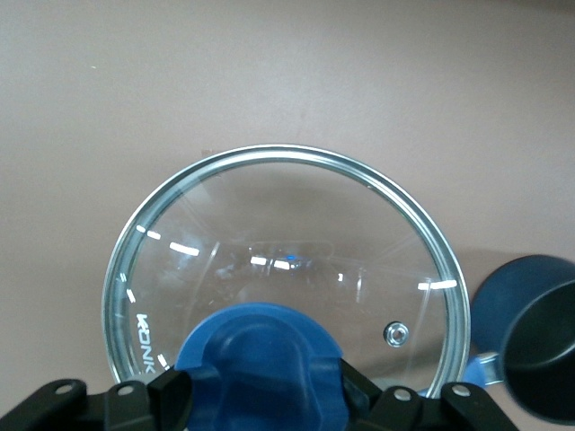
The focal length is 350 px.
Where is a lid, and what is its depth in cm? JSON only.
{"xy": [294, 226], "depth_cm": 34.7}
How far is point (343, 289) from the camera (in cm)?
35.3
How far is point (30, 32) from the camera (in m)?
0.364
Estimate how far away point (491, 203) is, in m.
0.402
